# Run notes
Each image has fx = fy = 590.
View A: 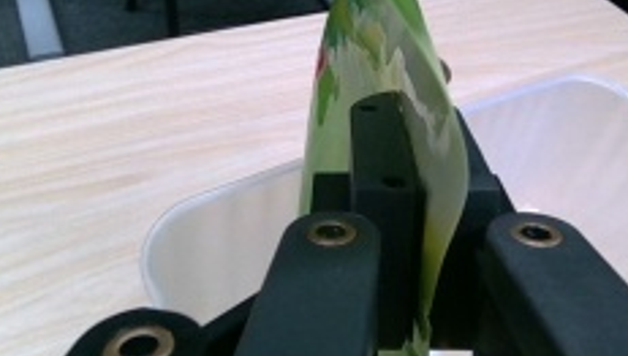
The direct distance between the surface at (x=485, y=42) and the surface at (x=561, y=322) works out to 43 centimeters.
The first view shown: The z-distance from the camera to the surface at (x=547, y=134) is 29 centimeters.
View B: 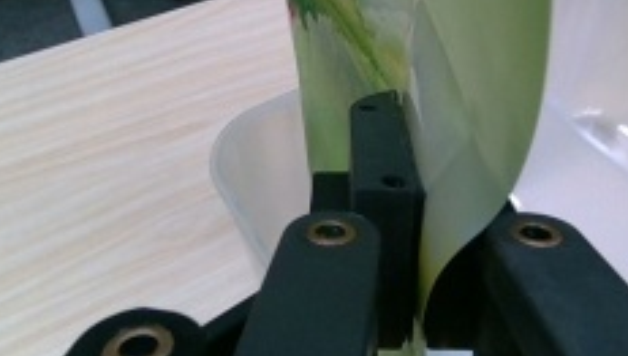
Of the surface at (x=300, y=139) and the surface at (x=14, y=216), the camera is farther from the surface at (x=14, y=216).
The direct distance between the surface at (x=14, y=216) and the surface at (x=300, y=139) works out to 16 centimeters.
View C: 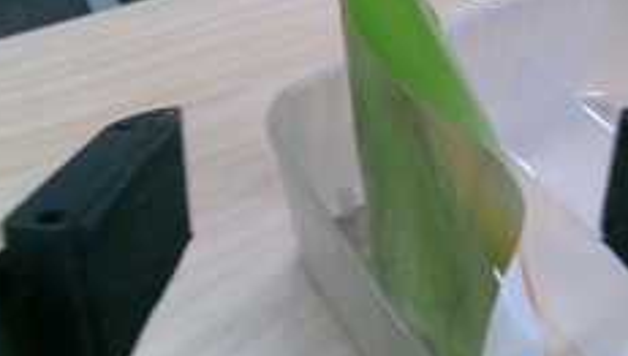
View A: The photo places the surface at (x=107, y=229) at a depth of 30 centimeters.
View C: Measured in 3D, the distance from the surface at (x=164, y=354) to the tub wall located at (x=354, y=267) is 11 centimeters.
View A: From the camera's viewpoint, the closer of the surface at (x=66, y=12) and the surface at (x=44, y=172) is the surface at (x=44, y=172).
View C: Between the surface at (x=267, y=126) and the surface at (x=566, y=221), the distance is 12 centimeters.
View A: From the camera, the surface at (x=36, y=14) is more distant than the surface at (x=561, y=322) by 135 centimeters.
